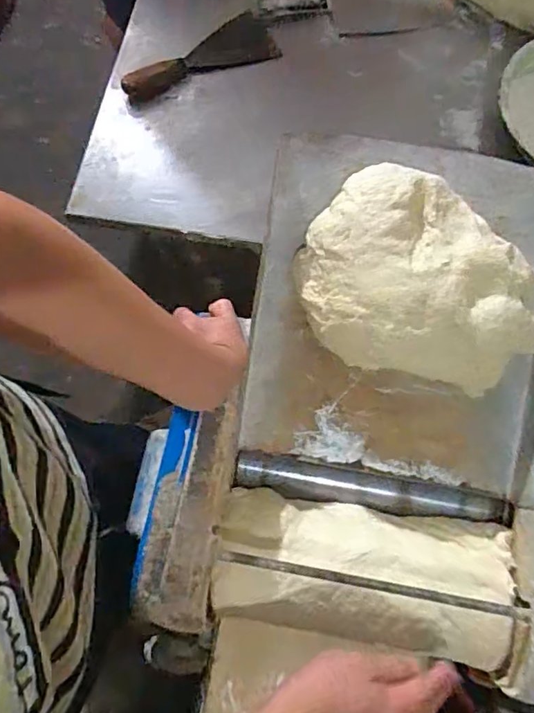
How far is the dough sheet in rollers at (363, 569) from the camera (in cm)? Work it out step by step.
Edges: (215, 561), (516, 610)
True span ≈ 30.1 cm
Span in pixels = √((516 − 215)² + (610 − 561)²) = 305 px
Focal length ≈ 540 px
Depth = focal length × true span / span in pixels = 540 × 30.1 / 305 = 53.3 cm
